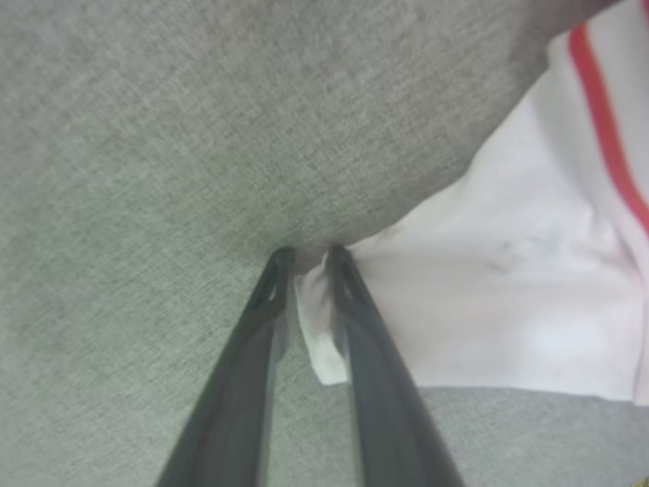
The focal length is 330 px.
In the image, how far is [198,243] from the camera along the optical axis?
0.087 metres

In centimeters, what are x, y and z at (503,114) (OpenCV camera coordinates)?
(4.0, -2.9, 7.3)

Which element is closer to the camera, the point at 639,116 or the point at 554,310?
the point at 639,116

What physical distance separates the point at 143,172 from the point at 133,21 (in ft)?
0.110

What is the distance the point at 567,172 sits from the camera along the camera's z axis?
0.077m

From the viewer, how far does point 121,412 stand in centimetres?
11.3

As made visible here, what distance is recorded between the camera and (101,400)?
0.111m

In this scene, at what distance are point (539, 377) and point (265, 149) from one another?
0.345 ft

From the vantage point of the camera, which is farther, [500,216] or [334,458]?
[334,458]

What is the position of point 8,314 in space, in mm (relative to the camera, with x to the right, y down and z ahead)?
(-98, 22, 100)

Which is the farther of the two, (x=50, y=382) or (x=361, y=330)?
(x=50, y=382)

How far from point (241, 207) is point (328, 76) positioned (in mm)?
37

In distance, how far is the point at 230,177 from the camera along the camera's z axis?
81 millimetres

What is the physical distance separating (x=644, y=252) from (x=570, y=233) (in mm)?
21

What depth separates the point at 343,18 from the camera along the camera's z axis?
67 mm

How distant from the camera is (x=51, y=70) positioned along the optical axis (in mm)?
74

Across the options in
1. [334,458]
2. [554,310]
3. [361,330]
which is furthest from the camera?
[334,458]

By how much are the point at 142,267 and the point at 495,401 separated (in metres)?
0.117

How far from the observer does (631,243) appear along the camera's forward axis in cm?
8.2

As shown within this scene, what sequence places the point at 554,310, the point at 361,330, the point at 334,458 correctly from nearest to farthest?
the point at 361,330
the point at 554,310
the point at 334,458

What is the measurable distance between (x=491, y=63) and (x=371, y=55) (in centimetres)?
2.6

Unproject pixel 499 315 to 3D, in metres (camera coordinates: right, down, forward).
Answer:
(0.049, 0.020, 0.092)

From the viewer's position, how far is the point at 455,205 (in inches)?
3.22
